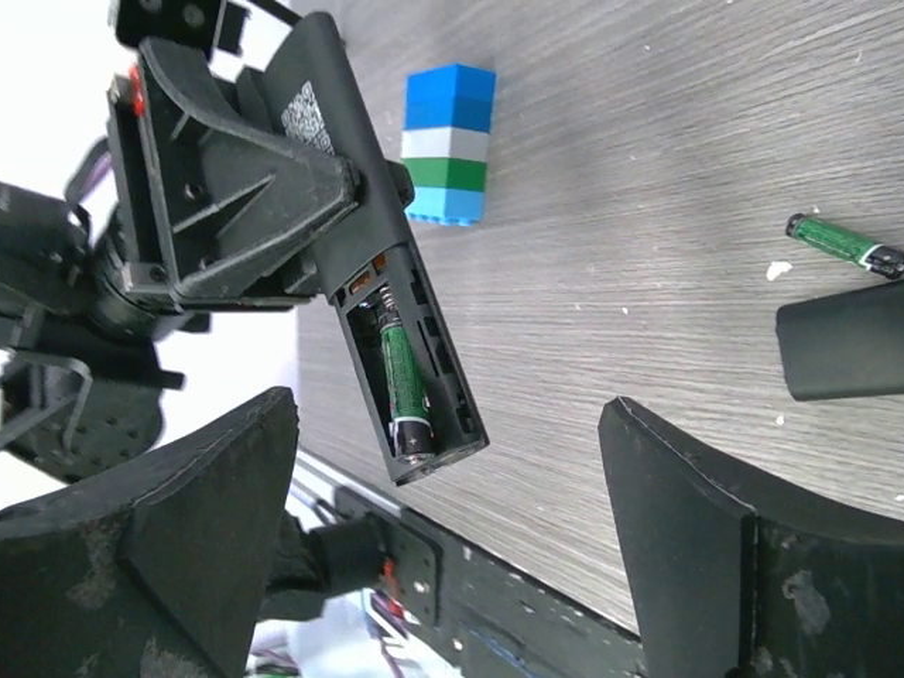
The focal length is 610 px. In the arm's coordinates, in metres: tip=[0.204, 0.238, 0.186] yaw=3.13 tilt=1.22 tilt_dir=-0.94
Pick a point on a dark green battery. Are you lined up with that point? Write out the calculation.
Dark green battery: pixel (849, 246)
Spot straight below the gripper: (813, 379)
Offset right in the image ~ 0.014 m
Offset up in the image ~ 0.050 m
Image right, in the arm's axes = (cos(yaw), sin(yaw)) = (cos(3.13), sin(3.13)) = (-1.000, 0.012)
Image up, in the arm's axes = (-sin(yaw), cos(yaw)) = (-0.012, -1.000)
Move = offset right * image right + offset up * image up = 0.014 * (-1.000, 0.012) + 0.050 * (-0.012, -1.000) = (-0.015, -0.050) m
New position = tip + move = (0.204, 0.238) + (-0.015, -0.050) = (0.189, 0.188) m
Distance to move = sqrt((-0.015)**2 + (-0.050)**2) = 0.052 m
Lined up (within 0.02 m)? 0.052 >= 0.02, so no
